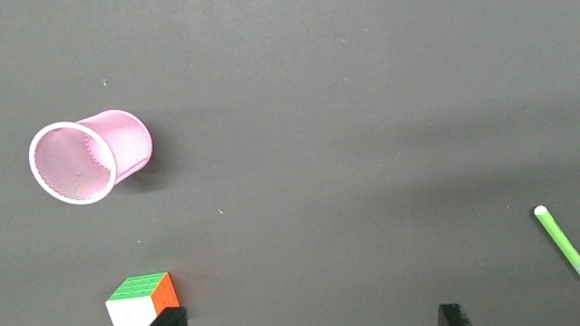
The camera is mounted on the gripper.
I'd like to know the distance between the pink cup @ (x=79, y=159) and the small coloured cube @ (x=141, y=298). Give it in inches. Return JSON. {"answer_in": 7.4}
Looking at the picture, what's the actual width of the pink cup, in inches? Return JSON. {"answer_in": 3.3}
